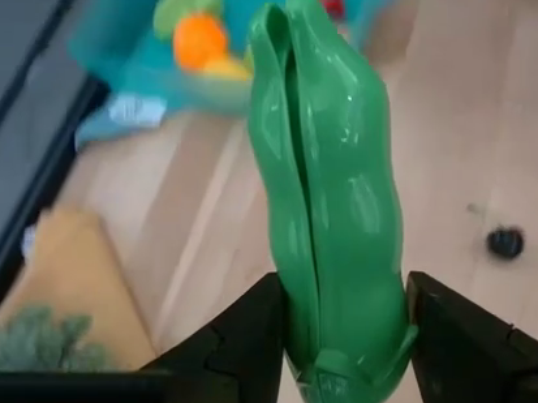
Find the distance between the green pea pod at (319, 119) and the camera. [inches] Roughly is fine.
3 in
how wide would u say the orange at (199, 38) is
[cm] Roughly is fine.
5 cm
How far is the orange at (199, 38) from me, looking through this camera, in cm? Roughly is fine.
38 cm
